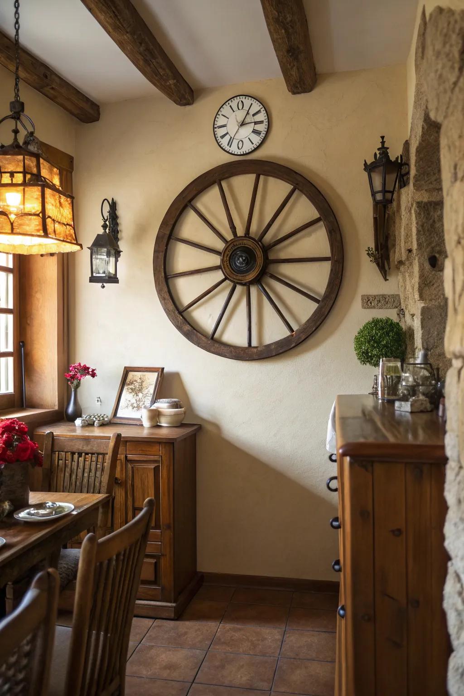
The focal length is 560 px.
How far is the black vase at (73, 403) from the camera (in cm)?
341.2
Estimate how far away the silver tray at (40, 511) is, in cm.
204.7
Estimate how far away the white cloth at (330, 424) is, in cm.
272.9
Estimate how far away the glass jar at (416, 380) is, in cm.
206.2
